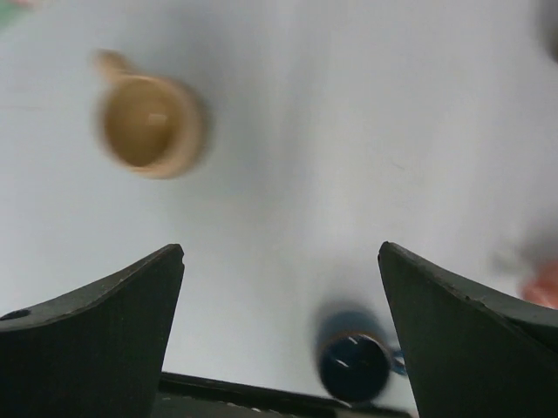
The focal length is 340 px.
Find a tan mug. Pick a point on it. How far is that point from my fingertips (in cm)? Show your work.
Where the fingertips would meet: pixel (280, 249), depth ~ 14.9 cm
Tan mug: pixel (152, 115), depth ~ 37.1 cm
Forward = object depth - fingertip depth = 37.1 - 14.9 = 22.2 cm
Right of the fingertips ~ -14.2 cm
Down from the fingertips ~ -12.1 cm
Total distance = sqrt(forward**2 + right**2 + down**2) = sqrt(22.2**2 + (-14.2)**2 + (-12.1)**2) = 29.0 cm
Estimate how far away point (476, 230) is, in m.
0.36
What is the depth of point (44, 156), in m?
0.41
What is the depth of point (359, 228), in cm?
37.7
